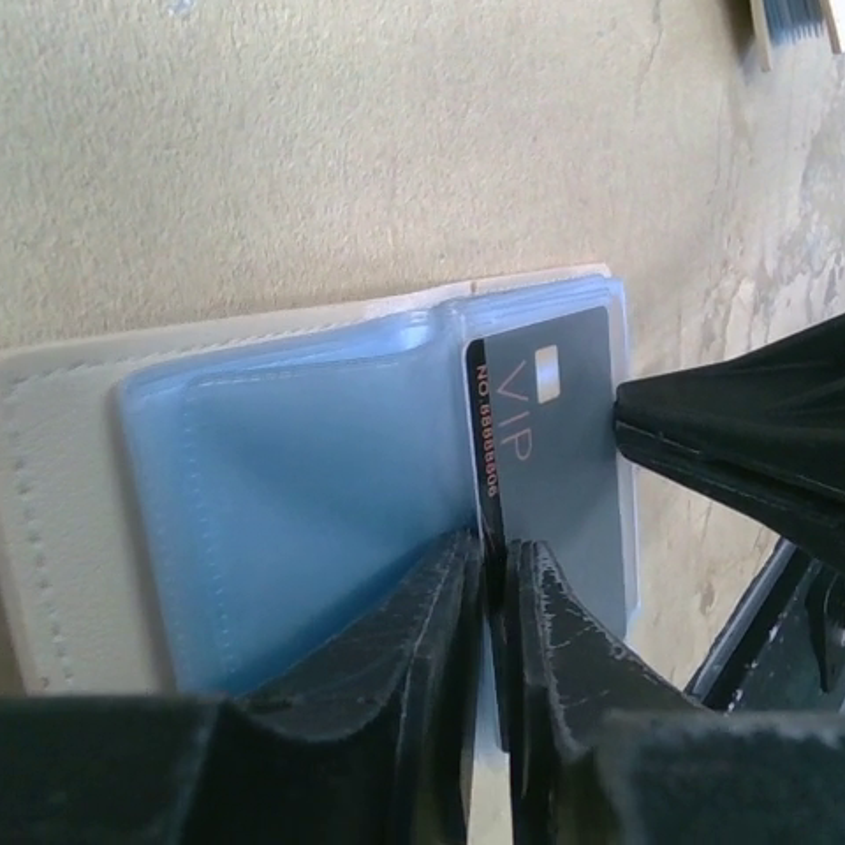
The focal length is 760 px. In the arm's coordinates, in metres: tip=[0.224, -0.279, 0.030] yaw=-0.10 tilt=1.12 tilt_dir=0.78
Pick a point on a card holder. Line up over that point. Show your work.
Card holder: at (62, 513)
Spot straight below the gripper: (496, 551)
Gap right in the image ~ -0.072 m
Gap up in the image ~ 0.017 m
Image right, in the arm's axes = (cos(yaw), sin(yaw)) = (cos(-0.10), sin(-0.10)) = (0.995, -0.100)
Image up, in the arm's axes = (-sin(yaw), cos(yaw)) = (0.100, 0.995)
Move = gap right * image right + gap up * image up = -0.072 * (0.995, -0.100) + 0.017 * (0.100, 0.995) = (-0.070, 0.024) m
New position = tip + move = (0.224, -0.279) + (-0.070, 0.024) = (0.154, -0.255) m
Distance to move = sqrt((-0.070)**2 + 0.024**2) = 0.074 m
Lined up already (within 0.02 m)? 0.074 >= 0.02, so no
